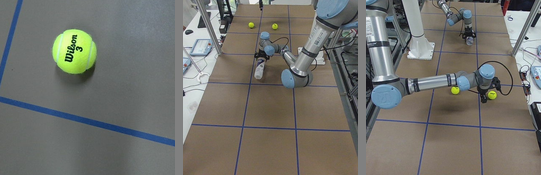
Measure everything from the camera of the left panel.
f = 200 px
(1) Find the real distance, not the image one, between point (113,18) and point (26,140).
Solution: Best guess: 10 inches.
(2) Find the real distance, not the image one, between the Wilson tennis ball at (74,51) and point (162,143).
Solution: Best guess: 8 inches.
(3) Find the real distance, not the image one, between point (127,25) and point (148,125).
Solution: Best guess: 7 inches.
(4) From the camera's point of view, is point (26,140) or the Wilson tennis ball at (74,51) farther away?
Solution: I'd go with point (26,140).
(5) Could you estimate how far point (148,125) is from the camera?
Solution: It's 13 inches away.
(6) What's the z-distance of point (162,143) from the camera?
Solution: Around 12 inches.
